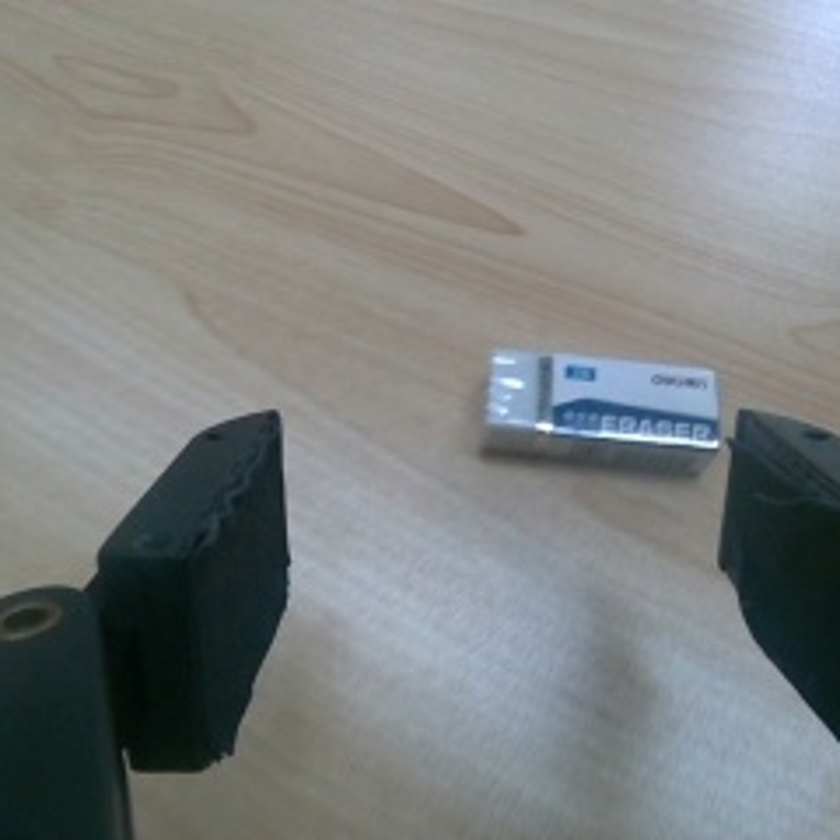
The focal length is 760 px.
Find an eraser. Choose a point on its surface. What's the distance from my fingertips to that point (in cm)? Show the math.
Where the fingertips would meet: at (500, 463), depth ≈ 11.2 cm
Eraser: at (596, 411), depth ≈ 14.3 cm
Forward = object depth - fingertip depth = 14.3 - 11.2 = 3.1 cm
Right of the fingertips ≈ 2.1 cm
Down from the fingertips ≈ -0.8 cm
Straight-line distance = √(forward² + right² + down²) = √(3.1² + 2.1² + (-0.8)²) = 3.8 cm
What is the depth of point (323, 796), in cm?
11.8
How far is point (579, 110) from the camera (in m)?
0.196
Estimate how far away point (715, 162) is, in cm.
18.9
